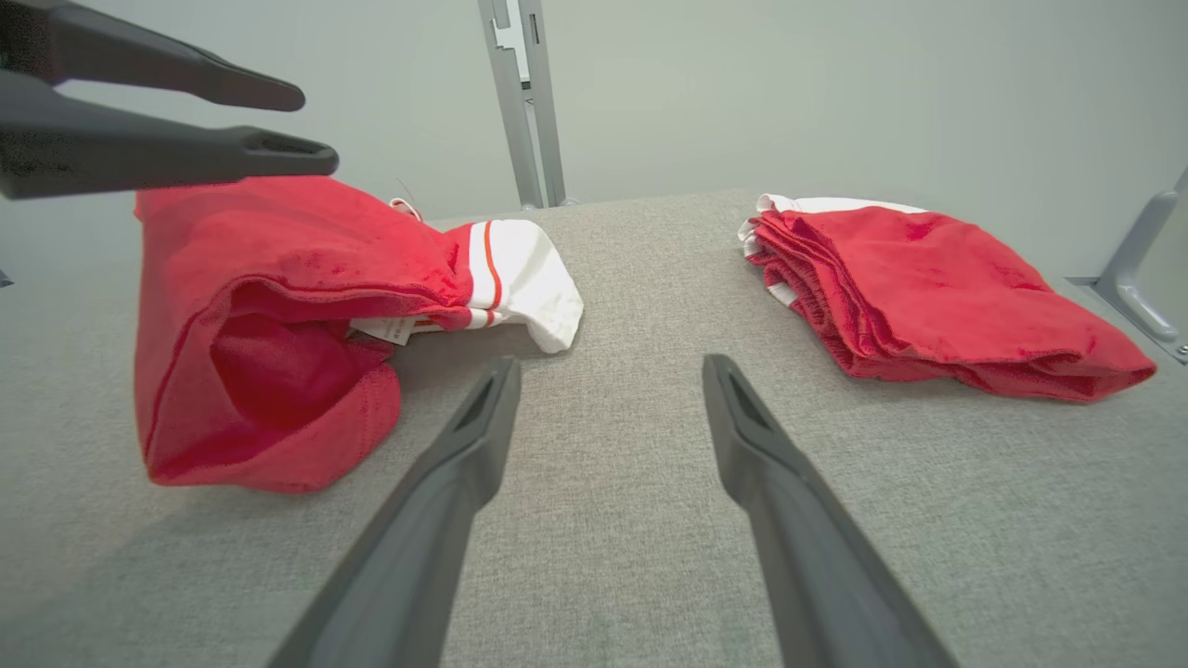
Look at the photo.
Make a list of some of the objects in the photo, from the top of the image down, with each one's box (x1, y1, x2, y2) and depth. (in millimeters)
- red folded cloth: [135, 177, 478, 492]; 181 mm
- red and white garment: [738, 194, 926, 307]; 328 mm
- red and white garment: [351, 199, 583, 353]; 256 mm
- red folded cloth: [748, 206, 1156, 402]; 228 mm

